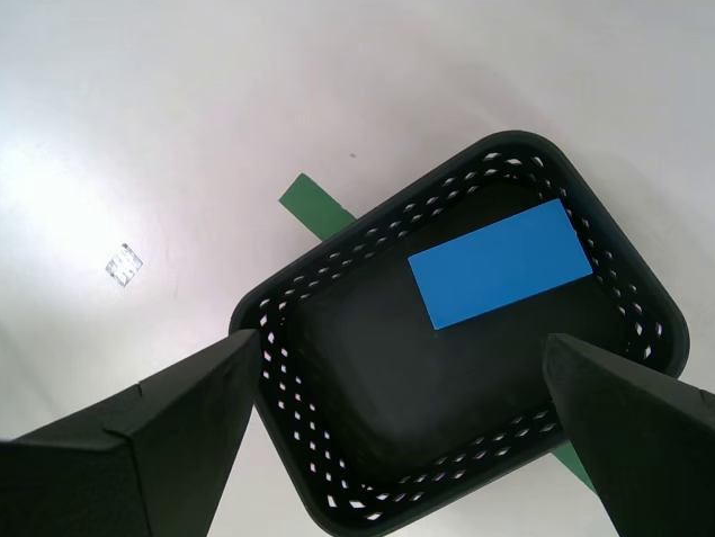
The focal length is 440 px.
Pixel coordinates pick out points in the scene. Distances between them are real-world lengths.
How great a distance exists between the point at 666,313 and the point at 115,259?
0.353 meters

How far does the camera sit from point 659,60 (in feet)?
0.810

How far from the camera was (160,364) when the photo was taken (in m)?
0.315

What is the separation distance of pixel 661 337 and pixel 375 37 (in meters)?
0.248

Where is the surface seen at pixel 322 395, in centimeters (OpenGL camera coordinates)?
(-2.2, -8.1, -27.6)

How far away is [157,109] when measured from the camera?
338mm

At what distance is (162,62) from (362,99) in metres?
0.169

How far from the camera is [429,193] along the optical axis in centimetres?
23.0

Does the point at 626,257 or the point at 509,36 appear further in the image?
the point at 509,36

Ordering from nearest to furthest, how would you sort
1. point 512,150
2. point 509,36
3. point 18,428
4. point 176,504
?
point 176,504 → point 512,150 → point 509,36 → point 18,428

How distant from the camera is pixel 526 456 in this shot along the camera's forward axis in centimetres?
20.3

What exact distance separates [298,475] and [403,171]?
18.8 centimetres

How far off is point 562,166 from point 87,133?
1.166 ft

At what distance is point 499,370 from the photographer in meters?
0.252

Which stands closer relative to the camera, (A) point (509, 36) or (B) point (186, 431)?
(B) point (186, 431)

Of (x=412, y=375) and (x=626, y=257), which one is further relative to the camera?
(x=412, y=375)

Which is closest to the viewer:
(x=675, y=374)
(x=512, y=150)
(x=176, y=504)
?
(x=176, y=504)

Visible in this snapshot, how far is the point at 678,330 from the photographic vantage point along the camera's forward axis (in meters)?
0.183

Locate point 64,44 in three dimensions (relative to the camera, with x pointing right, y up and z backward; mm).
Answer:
(-247, 189, -370)

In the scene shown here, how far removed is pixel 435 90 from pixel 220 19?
0.178 metres

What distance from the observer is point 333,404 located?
0.900 feet

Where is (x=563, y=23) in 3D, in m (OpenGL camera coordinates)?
(0.126, 0.151, -0.263)

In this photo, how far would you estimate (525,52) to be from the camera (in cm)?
26.8
